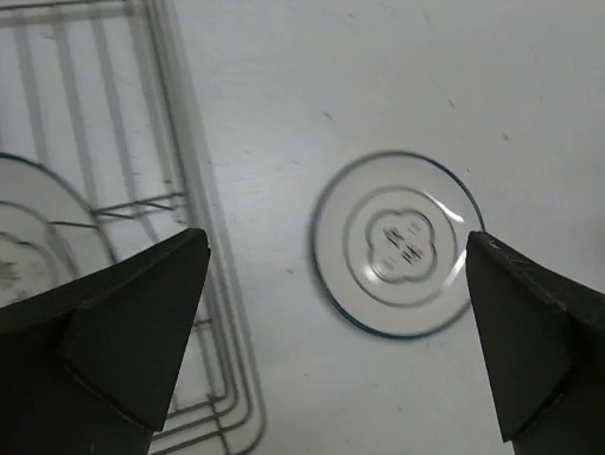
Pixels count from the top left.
After spinning the image a half circle, would the plate at (395, 219) lie right or left of centre?
A. right
B. left
B.
Is a small leftward camera yaw a good way to centre the dish rack at (87, 98)?
A. yes
B. no
A.
